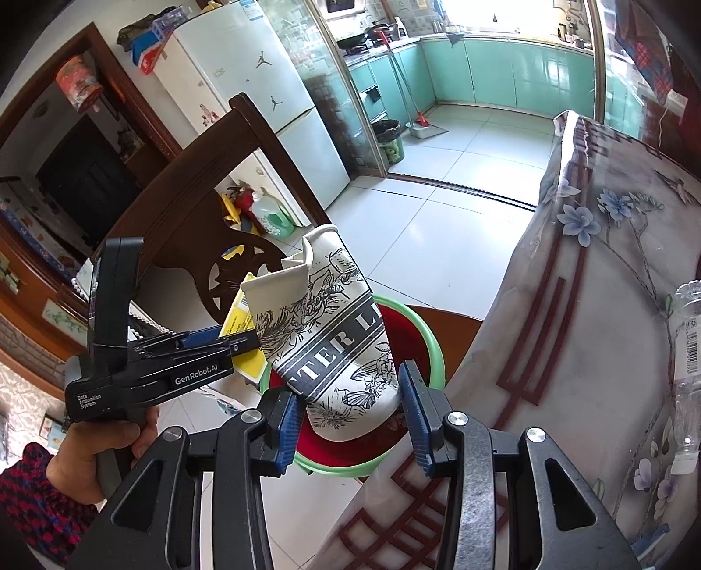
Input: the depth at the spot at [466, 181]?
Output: 54.0 in
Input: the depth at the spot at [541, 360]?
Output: 6.9 in
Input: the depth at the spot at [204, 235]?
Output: 13.8 in
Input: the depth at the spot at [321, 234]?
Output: 4.5 in
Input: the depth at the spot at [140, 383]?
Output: 4.3 in
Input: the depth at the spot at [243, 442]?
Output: 2.6 in
